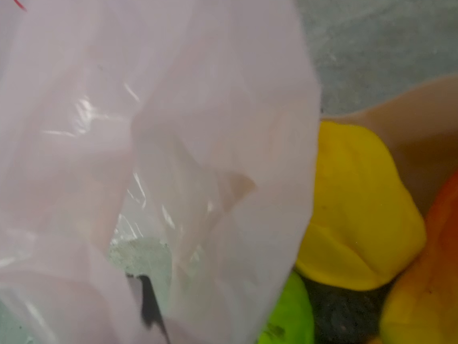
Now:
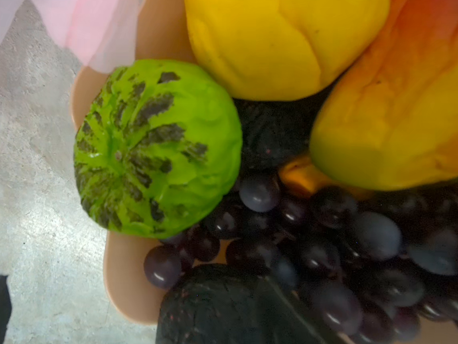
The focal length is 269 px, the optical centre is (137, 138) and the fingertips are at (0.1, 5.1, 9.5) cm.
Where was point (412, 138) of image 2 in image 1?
out of view
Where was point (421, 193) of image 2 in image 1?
out of view
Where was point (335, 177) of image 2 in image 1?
out of view
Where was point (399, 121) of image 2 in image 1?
[450, 334]
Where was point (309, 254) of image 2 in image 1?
out of view
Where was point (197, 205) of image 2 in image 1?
out of view
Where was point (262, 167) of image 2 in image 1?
[340, 341]
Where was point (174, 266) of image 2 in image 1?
out of view
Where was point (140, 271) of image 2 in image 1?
out of view
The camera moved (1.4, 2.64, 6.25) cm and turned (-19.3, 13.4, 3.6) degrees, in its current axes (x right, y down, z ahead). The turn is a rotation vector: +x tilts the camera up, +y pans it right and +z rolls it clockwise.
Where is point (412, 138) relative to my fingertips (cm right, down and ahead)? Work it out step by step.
Match in image 1: out of view, so can't triangulate
Estimated depth ≈ 8.3 cm
Right of the camera = (x − centre x) × depth ÷ focal length = (412 − 137) × 8.3 ÷ 269 = 8.5 cm
Down from the camera = (y − centre y) × depth ÷ focal length = (138 − 138) × 8.3 ÷ 269 = 0.0 cm
Offset = (right, down, depth) − fingertips = (8.5, 0.0, 8.3) − (0.1, 5.1, 9.5) = (8.4, -5.1, -1.2) cm
Between the fingers? no
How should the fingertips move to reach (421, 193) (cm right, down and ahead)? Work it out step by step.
Match in image 1: out of view, so can't triangulate
Estimated depth ≈ 11.4 cm
Right of the camera = (x − centre x) × depth ÷ focal length = (421 − 137) × 11.4 ÷ 269 = 12.0 cm
Down from the camera = (y − centre y) × depth ÷ focal length = (193 − 138) × 11.4 ÷ 269 = 2.3 cm
Offset = (right, down, depth) − fingertips = (12.0, 2.3, 11.4) − (0.1, 5.1, 9.5) = (11.9, -2.8, 1.9) cm
Between the fingers? no
